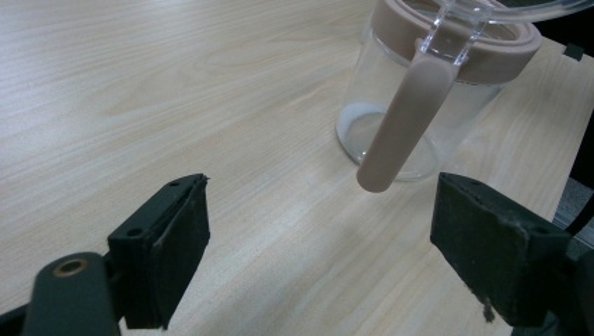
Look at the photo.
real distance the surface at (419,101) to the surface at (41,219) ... 0.18 m.
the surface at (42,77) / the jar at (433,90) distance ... 0.24 m.
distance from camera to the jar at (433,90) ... 0.12 m.
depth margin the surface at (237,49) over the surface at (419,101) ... 0.15 m.
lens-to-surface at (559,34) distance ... 0.43 m.
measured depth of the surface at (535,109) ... 0.29 m.
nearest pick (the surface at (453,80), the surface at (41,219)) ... The surface at (453,80).
